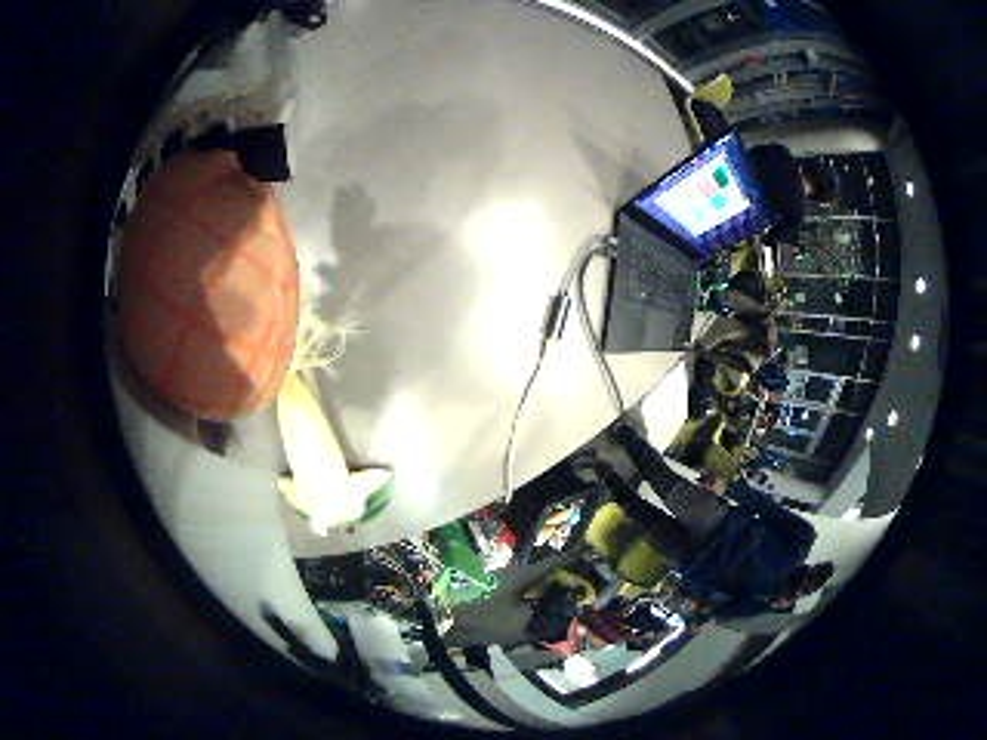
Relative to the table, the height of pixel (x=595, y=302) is 0.00 m.
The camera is 0.26 m above the table.
